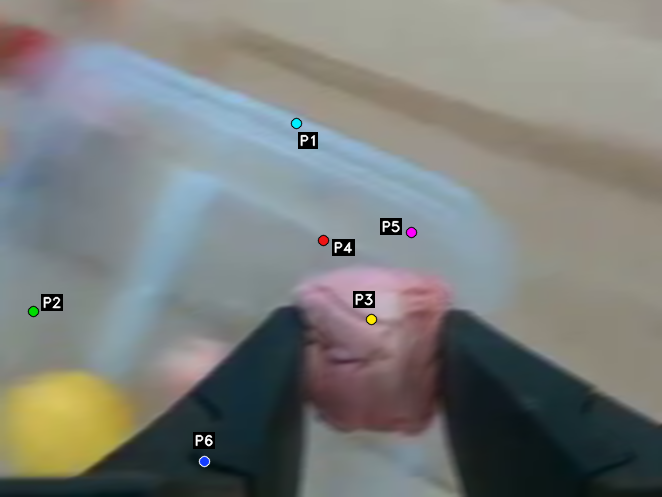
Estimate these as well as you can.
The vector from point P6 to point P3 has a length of 4.8 cm.
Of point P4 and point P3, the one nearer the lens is point P3.
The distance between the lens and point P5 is 25.0 cm.
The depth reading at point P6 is 6.0 cm.
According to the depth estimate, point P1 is 27.1 cm from the camera.
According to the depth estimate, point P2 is 29.3 cm from the camera.
